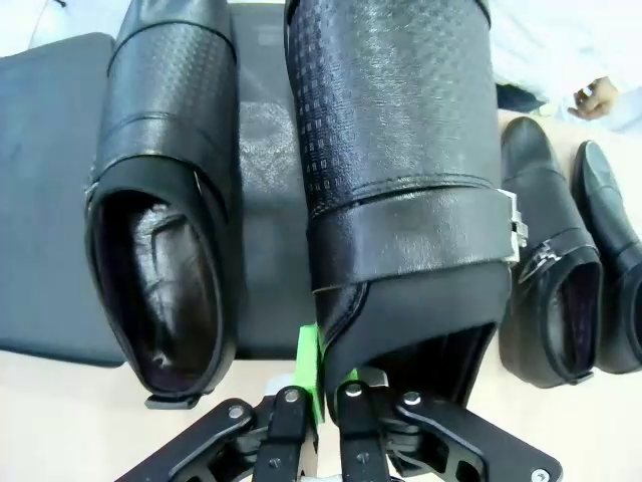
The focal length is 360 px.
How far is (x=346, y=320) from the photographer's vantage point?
0.310 feet

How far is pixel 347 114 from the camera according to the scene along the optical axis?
9.1 centimetres

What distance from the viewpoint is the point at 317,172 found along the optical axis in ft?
0.323

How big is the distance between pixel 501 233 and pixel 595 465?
53.1 centimetres

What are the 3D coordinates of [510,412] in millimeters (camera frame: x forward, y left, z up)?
(334, -204, -180)

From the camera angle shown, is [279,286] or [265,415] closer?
[265,415]

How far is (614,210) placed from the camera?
0.312 m

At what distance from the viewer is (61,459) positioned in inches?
10.78

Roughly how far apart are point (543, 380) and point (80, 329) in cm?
39.2

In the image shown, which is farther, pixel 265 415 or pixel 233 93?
pixel 233 93

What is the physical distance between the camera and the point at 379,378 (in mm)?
116

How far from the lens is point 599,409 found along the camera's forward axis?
34.9 cm

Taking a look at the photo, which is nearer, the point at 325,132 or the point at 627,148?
the point at 325,132

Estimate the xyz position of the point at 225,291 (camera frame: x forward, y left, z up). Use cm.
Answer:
(16.0, 4.5, -2.0)

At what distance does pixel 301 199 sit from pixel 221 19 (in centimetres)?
12.5

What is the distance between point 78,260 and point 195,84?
6.19 inches

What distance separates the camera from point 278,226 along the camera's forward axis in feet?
0.772

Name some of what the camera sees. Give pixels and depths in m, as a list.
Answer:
- textured black shoe [391, 181]: 0.088 m
- stand [266, 231]: 0.235 m
